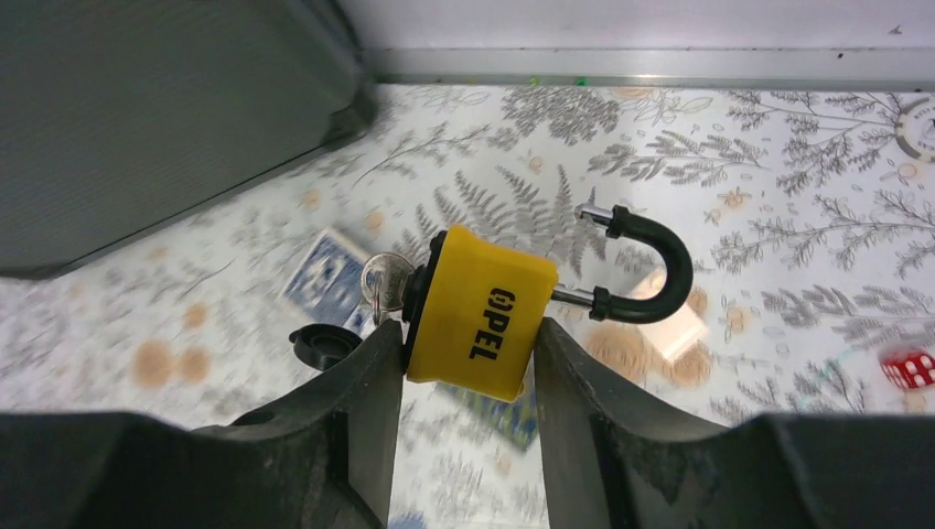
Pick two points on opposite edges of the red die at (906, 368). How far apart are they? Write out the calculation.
Physical size ~ 2.3 cm
Opposite edges: (906, 348), (906, 390)
Size in pixels = 390 - 348 = 42 px
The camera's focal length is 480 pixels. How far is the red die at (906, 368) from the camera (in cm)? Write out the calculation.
Depth = focal length * physical size / size in pixels = 480 * 2.3 / 42 = 26.3 cm
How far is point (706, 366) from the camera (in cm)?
29.0
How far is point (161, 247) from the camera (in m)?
0.395
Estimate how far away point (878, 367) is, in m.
0.269
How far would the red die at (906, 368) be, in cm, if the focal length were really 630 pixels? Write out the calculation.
Depth = focal length * physical size / size in pixels = 630 * 2.3 / 42 = 34.5 cm
